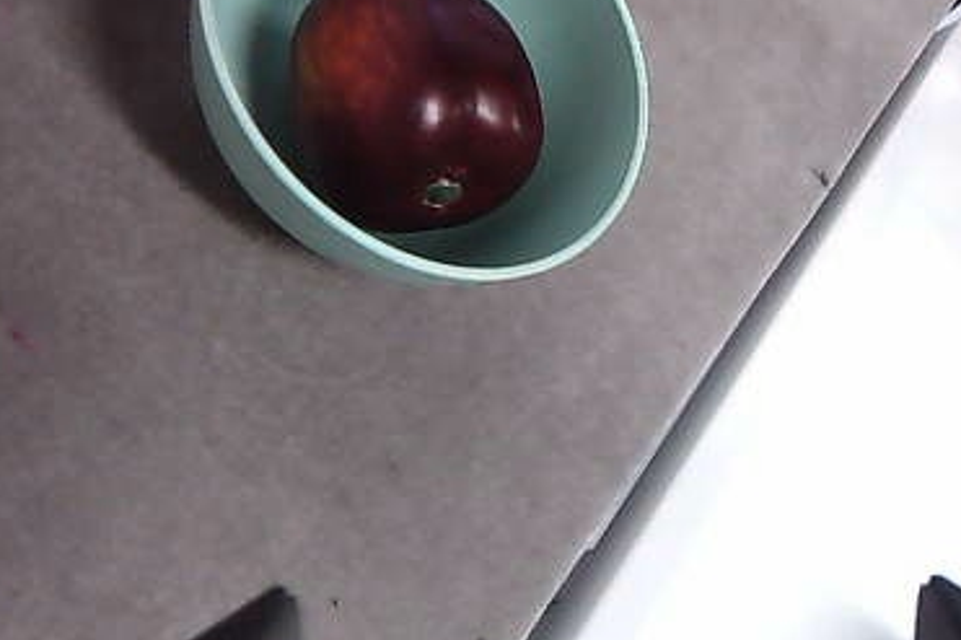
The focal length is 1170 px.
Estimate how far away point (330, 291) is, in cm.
31.4
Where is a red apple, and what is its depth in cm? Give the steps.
Pixel: (418, 104)
Edge pixels: (296, 101), (537, 101)
Apparent size = 537 - 296 = 241 px
Real size ≈ 6.0 cm
Distance from the camera = focal length * real size / apparent size = 1170 * 6.0 / 241 = 29.1 cm
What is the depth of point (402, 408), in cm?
31.8
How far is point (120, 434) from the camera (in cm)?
27.5
